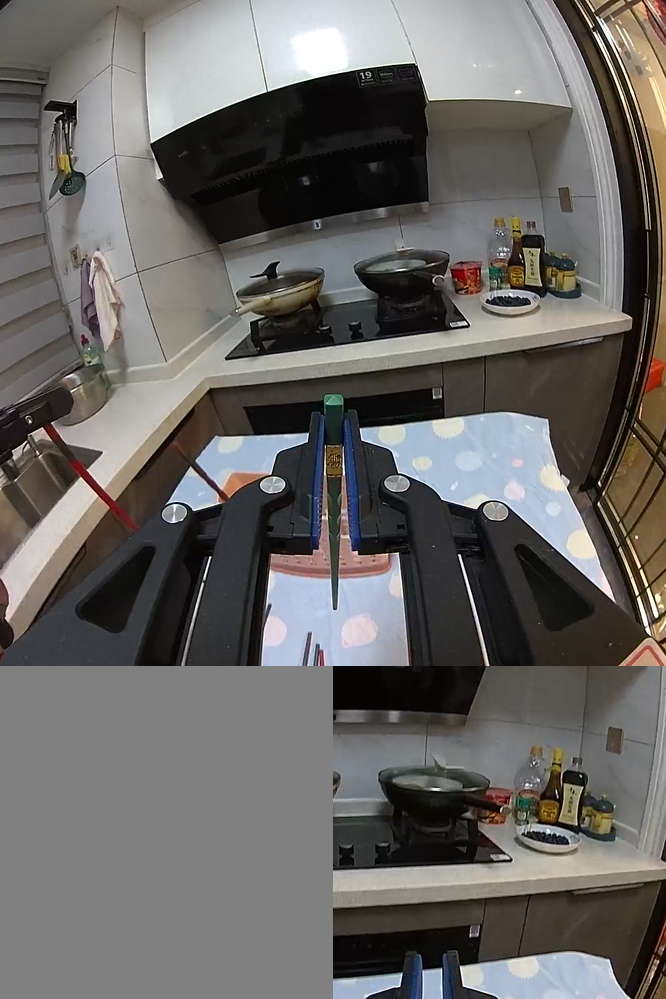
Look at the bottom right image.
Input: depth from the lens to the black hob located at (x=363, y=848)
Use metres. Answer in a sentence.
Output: From where the picture was taken, the black hob located at (x=363, y=848) is about 0.953 metres away.
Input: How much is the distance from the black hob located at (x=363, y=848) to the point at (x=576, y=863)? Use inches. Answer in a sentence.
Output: The point at (x=576, y=863) lies at a distance from the black hob located at (x=363, y=848) of about 23.1 inches.
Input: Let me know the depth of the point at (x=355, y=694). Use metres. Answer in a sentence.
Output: The point at (x=355, y=694) is at a depth of 1.073 metres.
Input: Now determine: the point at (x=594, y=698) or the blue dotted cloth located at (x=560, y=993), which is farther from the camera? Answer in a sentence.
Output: Out of the point at (x=594, y=698) and the blue dotted cloth located at (x=560, y=993), the one further from the camera is the point at (x=594, y=698).
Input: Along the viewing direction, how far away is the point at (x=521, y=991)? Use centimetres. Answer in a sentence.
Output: The range from the camera to the point at (x=521, y=991) is 60.5 centimetres.
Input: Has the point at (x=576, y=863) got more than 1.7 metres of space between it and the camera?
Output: no
